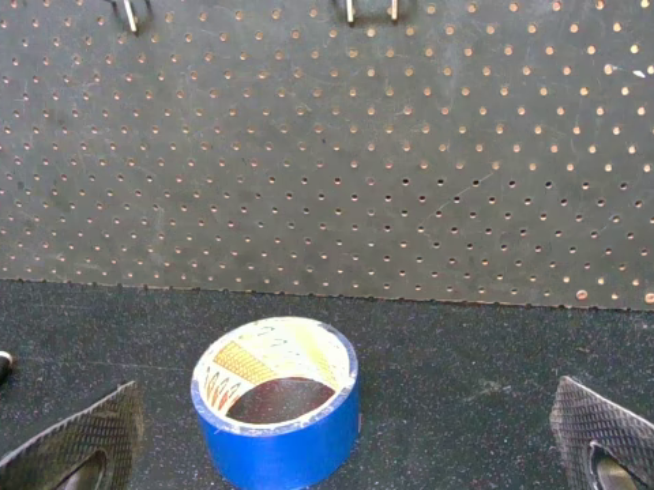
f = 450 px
[INFO] axial distance tip to the tape near 277,403: 13.2 cm
[INFO] left-right and up-down from the gripper's centerline to the tape near 277,403: Left 4.8 cm; down 15.0 cm
